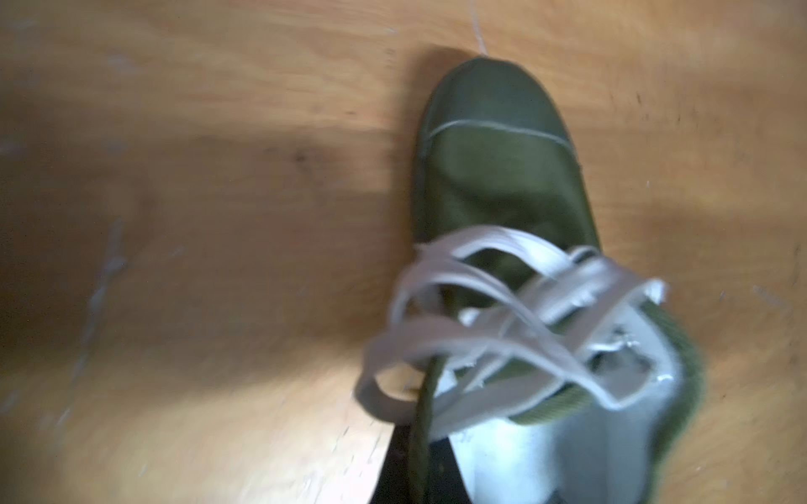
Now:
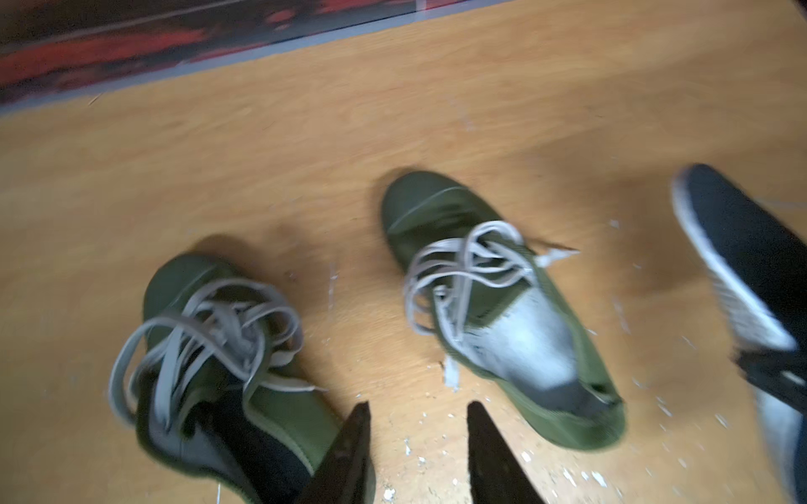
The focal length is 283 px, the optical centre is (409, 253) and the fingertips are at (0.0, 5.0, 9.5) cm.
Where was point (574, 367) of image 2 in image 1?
[550, 490]
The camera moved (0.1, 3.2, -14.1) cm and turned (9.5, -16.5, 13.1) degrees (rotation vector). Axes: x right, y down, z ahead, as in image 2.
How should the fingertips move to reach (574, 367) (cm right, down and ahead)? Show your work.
In image 1: (550, 490)
Lens distortion: small
Without the rotation = (550, 490) rotated by (-9.5, 16.5, -13.1) degrees = (812, 604)
Parallax in x = 812 - 574 = 238 px
Pixels from centre = 812 - 409 = 403 px
Depth = (focal length × move right - pixels from centre × move ahead) / parallax = (283 × 0.1 - 403 × (-14.1)) / 238 = (28.3 - (-5682.3)) / 238 = 5710.6 / 238 = 24.0 cm
Right of the camera ≈ 13.9 cm
Down from the camera ≈ 9.0 cm
Offset = (right, down, depth) - fingertips = (13.9, 9.0, 24.0) - (0.0, 5.0, 9.5) = (13.9, 4.0, 14.5) cm
Would closing now pinch that exact spot? no
